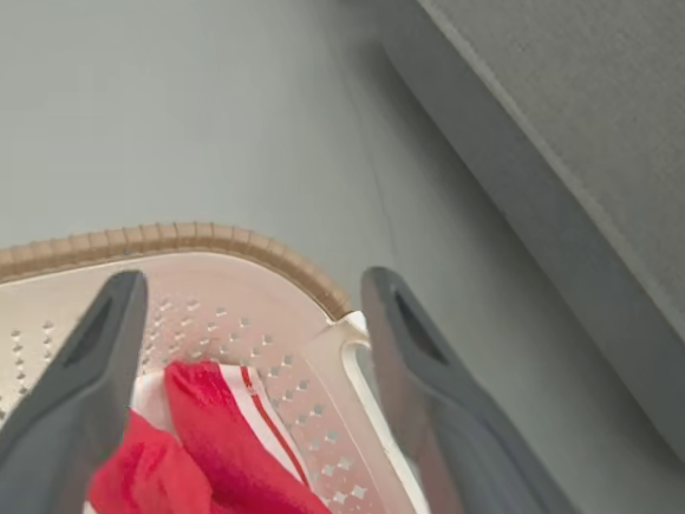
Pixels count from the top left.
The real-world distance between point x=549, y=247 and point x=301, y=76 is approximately 10.1 inches.
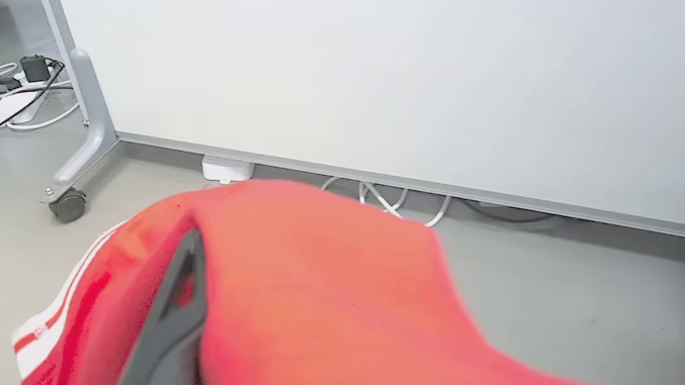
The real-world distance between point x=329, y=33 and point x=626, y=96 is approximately 13.5 inches.
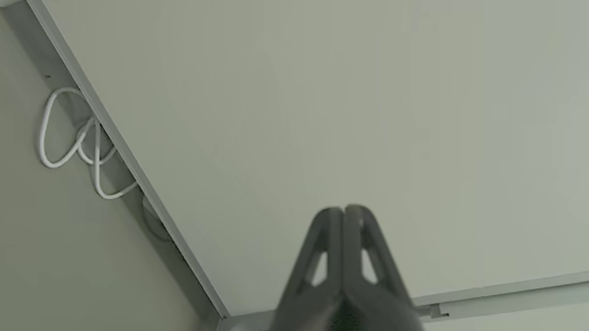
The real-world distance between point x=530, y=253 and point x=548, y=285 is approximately 3.8 inches.
